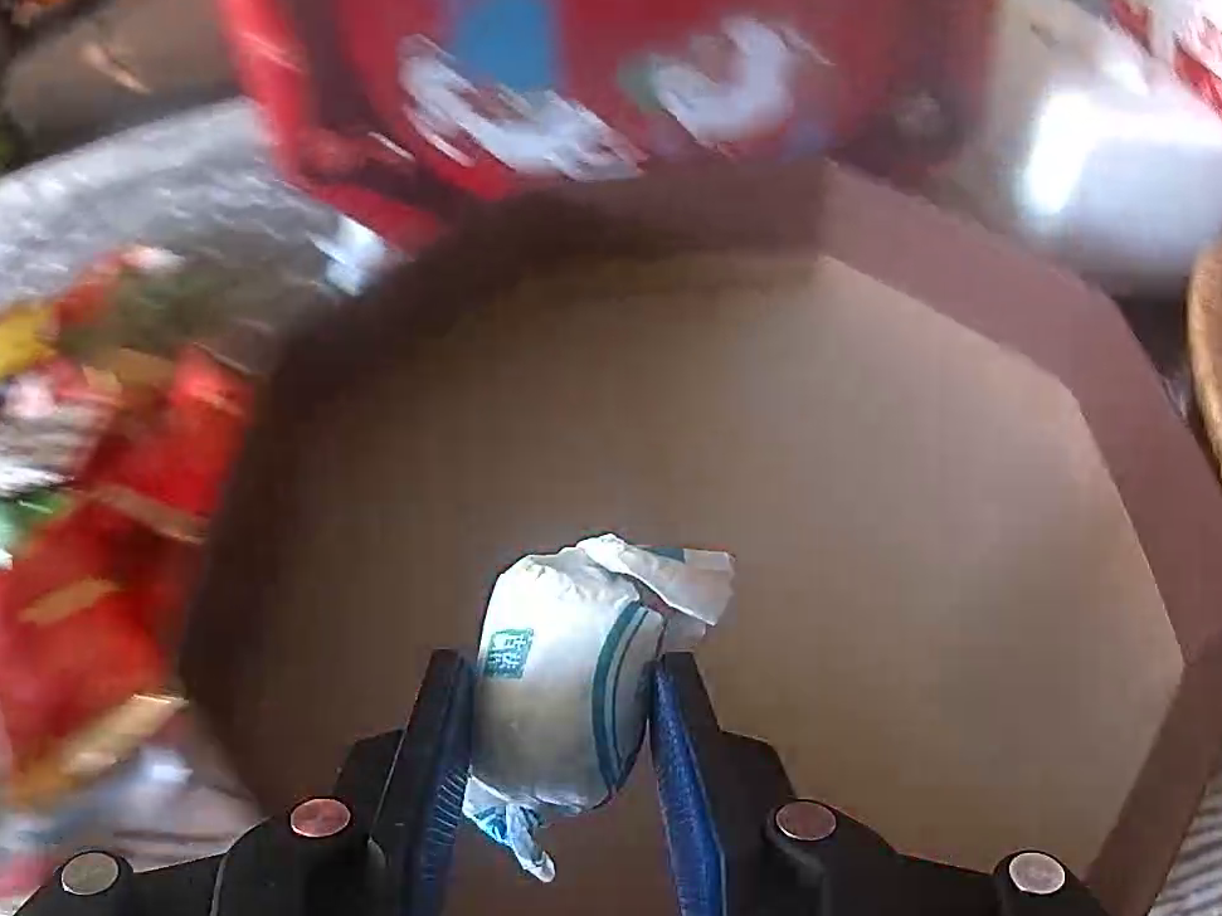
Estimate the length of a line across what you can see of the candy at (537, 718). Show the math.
Actual span: about 5.3 cm
Opposite edges: (476, 823), (640, 545)
Span in the image = sqrt((640 - 476)^2 + (823 - 545)^2) = 323 px
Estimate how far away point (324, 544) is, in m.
0.21
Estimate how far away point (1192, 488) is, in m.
0.16
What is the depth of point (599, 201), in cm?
25.6
